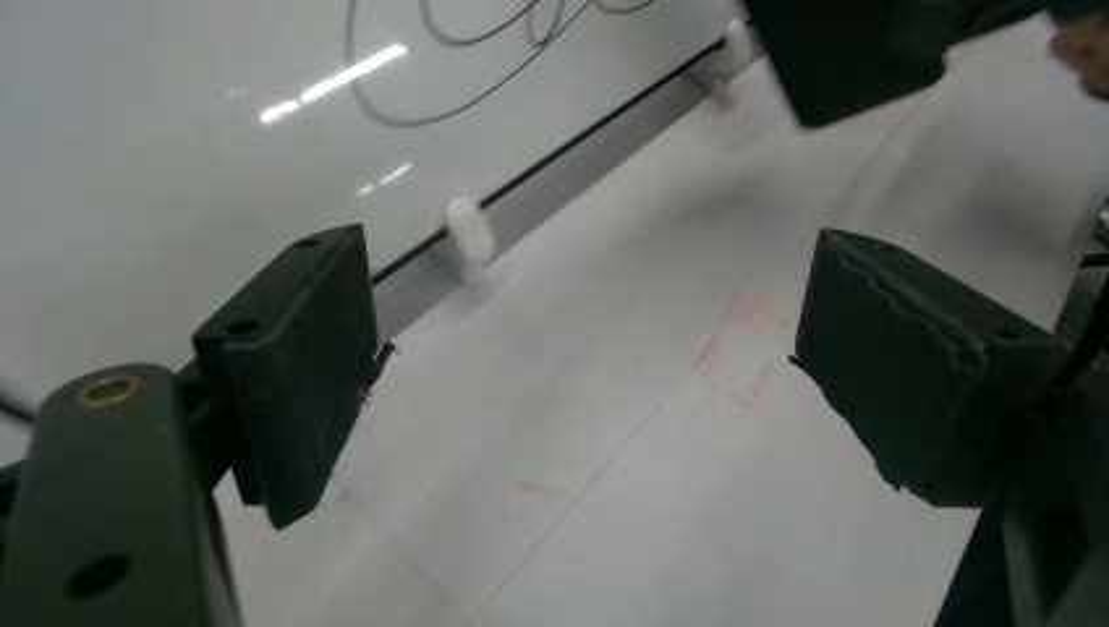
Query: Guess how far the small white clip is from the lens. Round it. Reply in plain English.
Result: It's 0.18 m away.
